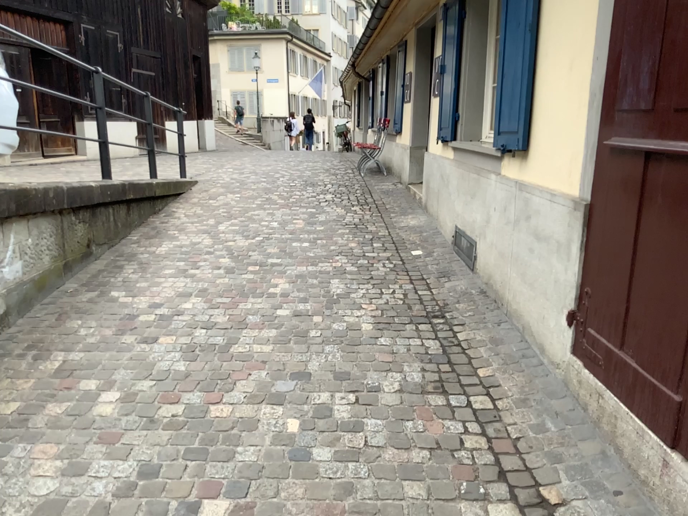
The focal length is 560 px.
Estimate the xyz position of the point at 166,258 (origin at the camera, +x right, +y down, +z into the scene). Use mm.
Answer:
(-1454, -2, 4777)

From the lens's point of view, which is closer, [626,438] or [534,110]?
[626,438]

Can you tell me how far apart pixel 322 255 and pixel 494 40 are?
231cm

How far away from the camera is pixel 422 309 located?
12.4 ft

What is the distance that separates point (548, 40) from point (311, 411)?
2.11 meters

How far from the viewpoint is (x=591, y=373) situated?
7.57ft

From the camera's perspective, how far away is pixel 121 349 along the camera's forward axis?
3.14 m

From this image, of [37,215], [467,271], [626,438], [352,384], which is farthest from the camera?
[467,271]

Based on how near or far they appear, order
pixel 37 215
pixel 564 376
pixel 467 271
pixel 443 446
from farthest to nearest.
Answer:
pixel 467 271, pixel 37 215, pixel 564 376, pixel 443 446

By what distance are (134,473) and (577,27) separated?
102 inches

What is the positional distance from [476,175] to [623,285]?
200cm

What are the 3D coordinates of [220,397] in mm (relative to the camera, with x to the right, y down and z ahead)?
(-561, 663, 2682)

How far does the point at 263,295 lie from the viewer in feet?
13.1

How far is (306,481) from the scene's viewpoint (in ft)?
6.94

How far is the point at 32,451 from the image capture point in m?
2.26

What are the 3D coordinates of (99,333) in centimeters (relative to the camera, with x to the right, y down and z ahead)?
(-141, 44, 334)

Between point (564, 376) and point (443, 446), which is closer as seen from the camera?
point (443, 446)

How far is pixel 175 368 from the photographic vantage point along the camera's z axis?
116 inches

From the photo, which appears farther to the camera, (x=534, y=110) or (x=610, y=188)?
(x=534, y=110)

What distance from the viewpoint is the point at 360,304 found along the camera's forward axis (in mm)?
3875

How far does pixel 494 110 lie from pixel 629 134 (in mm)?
1438

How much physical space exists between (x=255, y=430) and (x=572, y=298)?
1.50 m

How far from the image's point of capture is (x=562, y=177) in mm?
2596
